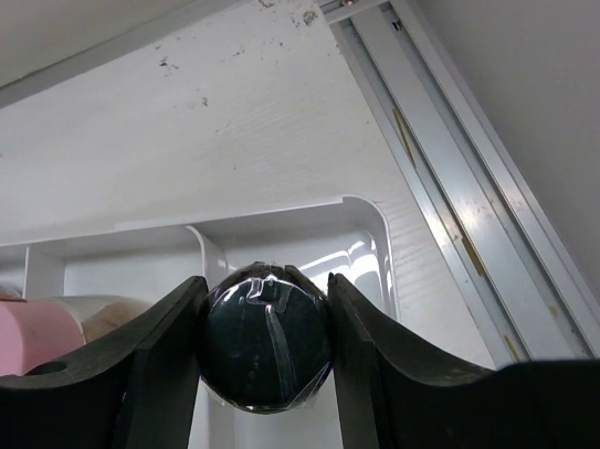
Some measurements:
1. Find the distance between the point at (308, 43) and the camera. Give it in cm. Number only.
28.5
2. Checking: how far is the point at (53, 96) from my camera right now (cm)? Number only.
30.0
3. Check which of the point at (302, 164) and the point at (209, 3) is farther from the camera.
point at (209, 3)
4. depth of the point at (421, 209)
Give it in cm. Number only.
25.8
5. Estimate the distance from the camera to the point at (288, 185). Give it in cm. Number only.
25.7
